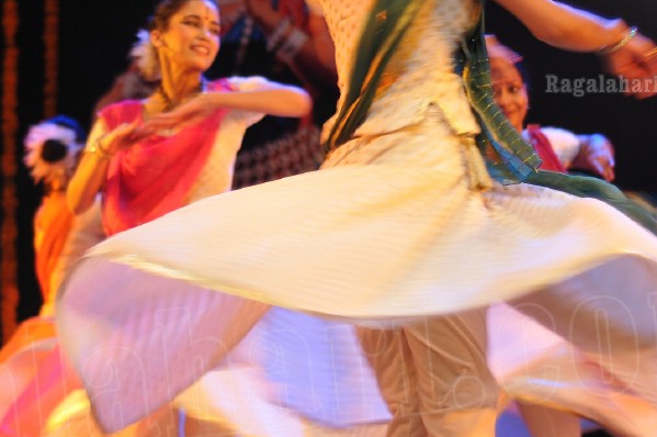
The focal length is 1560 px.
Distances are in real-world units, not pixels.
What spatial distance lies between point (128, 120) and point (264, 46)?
4.45ft

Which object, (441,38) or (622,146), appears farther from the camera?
(622,146)

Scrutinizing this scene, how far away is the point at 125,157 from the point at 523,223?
1.90 m

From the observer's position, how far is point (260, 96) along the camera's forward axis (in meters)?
4.01

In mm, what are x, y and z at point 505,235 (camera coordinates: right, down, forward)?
(293, 28, 2623)

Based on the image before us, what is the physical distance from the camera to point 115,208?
4312 millimetres

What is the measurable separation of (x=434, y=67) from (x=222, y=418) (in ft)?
4.28

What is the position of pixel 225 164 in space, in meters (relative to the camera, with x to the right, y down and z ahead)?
(-0.28, -0.15, 4.28)

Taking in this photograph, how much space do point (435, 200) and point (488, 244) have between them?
13 cm

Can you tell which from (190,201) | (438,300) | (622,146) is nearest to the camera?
(438,300)

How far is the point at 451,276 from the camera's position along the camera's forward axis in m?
2.55

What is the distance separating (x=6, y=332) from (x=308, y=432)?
7.91 feet

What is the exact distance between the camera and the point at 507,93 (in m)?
4.46

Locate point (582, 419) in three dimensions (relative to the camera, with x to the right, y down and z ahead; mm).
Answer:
(705, 559, 4386)

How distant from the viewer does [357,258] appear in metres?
2.55

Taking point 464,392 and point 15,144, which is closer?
point 464,392

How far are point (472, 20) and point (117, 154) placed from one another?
1747 mm

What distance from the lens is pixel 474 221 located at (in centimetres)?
266

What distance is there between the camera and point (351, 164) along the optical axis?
278 centimetres

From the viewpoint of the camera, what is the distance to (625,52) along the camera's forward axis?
265cm

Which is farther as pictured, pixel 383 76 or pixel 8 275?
pixel 8 275

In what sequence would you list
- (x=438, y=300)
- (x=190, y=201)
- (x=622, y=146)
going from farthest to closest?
(x=622, y=146)
(x=190, y=201)
(x=438, y=300)

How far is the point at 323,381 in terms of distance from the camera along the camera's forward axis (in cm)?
306
